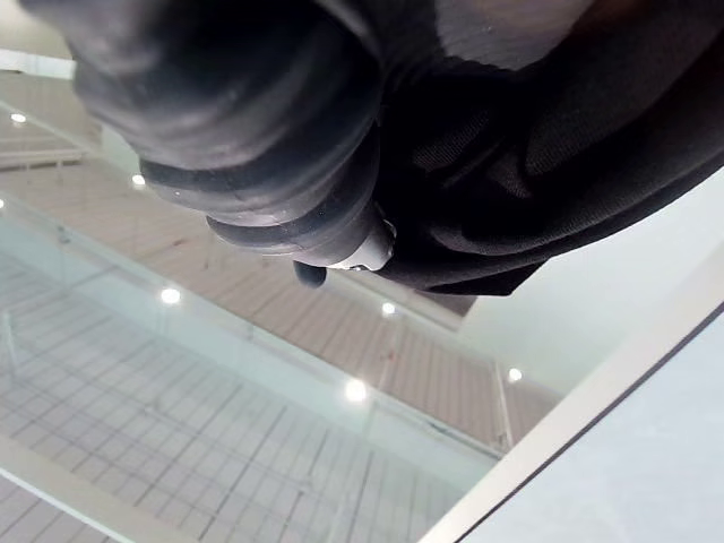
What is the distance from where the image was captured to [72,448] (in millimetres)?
2330

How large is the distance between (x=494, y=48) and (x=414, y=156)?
0.125 feet

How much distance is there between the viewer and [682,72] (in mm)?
72

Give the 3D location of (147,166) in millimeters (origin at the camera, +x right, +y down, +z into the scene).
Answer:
(-35, -20, 60)

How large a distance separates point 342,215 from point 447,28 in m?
0.040

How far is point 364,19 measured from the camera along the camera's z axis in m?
0.050

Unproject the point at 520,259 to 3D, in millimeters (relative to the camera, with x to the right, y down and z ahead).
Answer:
(45, -7, 92)

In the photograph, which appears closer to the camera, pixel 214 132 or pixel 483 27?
pixel 214 132

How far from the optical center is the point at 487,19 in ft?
0.208

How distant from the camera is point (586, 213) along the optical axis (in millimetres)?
77

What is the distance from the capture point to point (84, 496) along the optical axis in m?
1.361

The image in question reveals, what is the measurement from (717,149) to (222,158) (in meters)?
0.098

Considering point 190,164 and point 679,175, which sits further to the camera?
point 679,175

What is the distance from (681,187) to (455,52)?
0.223 ft

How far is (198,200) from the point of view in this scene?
2.38 inches

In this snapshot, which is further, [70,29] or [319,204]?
[319,204]

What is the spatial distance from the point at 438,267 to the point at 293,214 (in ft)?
0.169

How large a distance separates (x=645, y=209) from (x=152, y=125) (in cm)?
11.1

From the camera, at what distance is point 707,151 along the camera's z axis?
0.227 feet

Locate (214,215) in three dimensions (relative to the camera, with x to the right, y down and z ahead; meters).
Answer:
(-0.026, -0.013, 0.065)

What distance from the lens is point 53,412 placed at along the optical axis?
240.2cm
